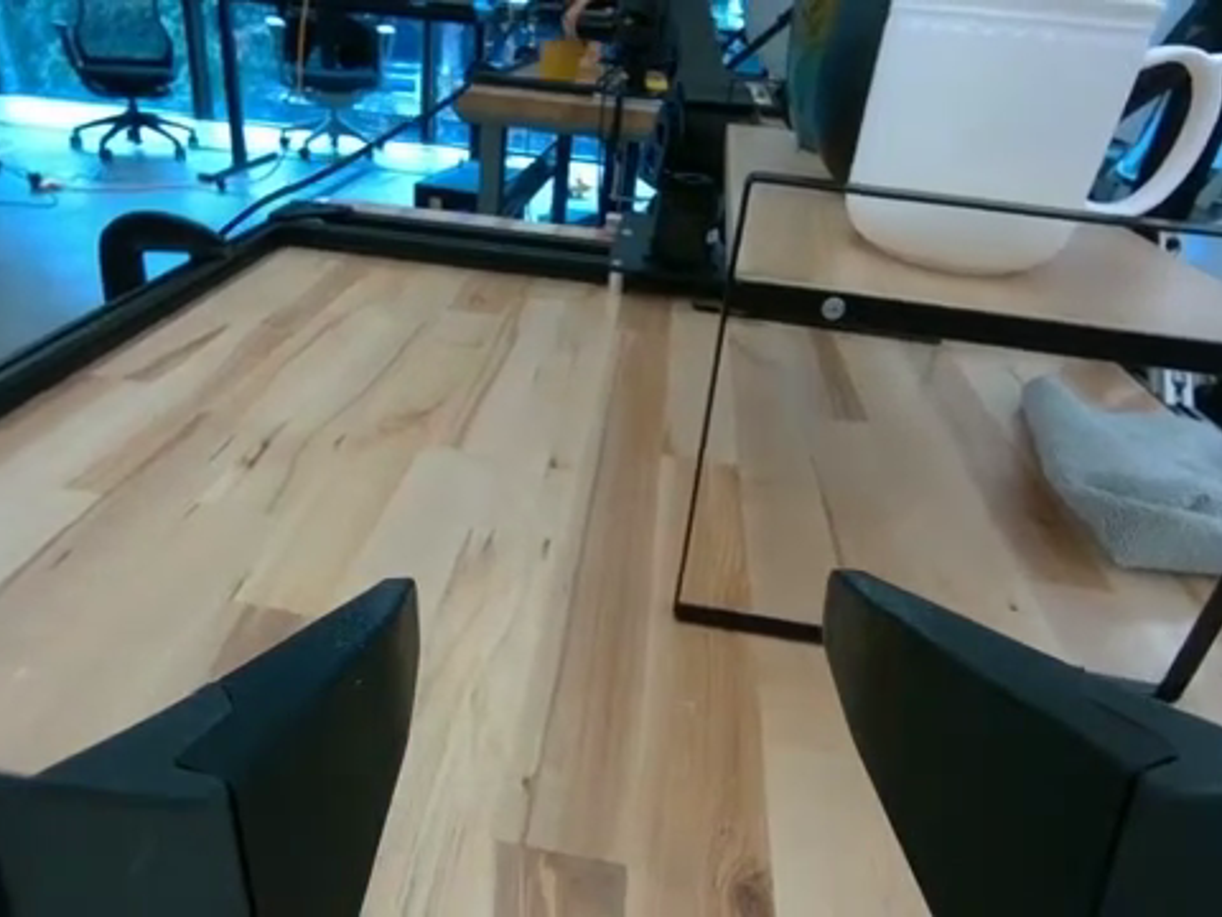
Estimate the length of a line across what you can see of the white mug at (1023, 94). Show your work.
Physical span ~ 12.5 cm
Edges: (875, 77), (1216, 116)
Span in pixels = sqrt((1216 - 875)**2 + (116 - 77)**2) = 343 px
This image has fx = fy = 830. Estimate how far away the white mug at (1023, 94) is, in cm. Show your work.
Distance from the camera = focal length * physical span / span in pixels = 830 * 12.5 / 343 = 30.2 cm
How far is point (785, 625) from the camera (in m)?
0.358
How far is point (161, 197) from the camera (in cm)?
372.3
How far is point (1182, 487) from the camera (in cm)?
42.3
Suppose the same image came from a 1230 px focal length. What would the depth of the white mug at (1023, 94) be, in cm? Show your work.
Distance from the camera = focal length * physical span / span in pixels = 1230 * 12.5 / 343 = 44.8 cm
